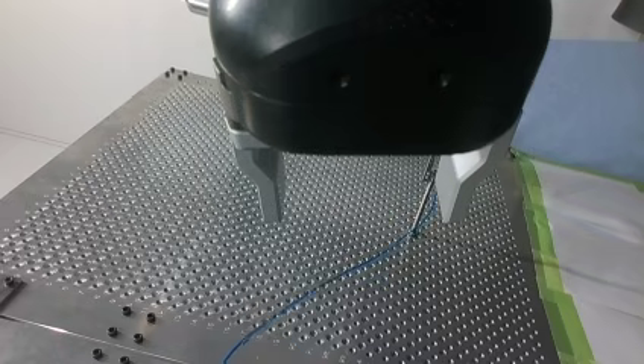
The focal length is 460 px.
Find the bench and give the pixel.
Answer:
(154, 188)

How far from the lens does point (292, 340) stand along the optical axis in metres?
0.548

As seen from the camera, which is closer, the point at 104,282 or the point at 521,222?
the point at 104,282

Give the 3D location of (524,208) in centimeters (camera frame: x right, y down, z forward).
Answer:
(37.0, 2.3, 86.7)

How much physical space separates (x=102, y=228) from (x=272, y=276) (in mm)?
246

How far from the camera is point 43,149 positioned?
192.6 centimetres

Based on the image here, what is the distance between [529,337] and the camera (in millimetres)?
615

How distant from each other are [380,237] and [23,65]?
5.479 feet

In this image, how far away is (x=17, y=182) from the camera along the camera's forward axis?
1737mm

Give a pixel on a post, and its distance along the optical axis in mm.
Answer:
[424,199], 707 mm

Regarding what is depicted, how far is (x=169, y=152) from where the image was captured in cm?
81.3

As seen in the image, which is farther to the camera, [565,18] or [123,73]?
[123,73]

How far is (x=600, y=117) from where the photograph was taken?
121.3 cm

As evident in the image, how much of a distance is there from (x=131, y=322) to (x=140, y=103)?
54.3cm

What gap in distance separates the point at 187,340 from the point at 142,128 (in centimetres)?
48.3

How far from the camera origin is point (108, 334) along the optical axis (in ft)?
1.679

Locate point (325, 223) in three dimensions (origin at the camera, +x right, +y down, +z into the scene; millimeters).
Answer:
(-2, 43, 731)

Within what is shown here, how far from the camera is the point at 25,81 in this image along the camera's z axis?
1.767 meters

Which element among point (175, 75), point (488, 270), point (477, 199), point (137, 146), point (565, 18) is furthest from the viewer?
point (565, 18)
